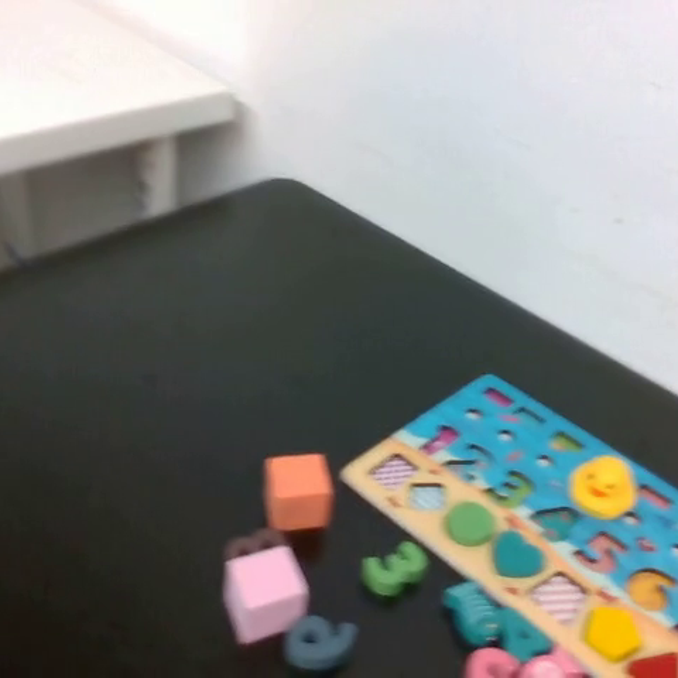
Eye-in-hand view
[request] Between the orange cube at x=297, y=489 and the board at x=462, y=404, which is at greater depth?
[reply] The board is more distant.
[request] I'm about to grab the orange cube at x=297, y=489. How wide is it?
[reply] About 4.5 cm.
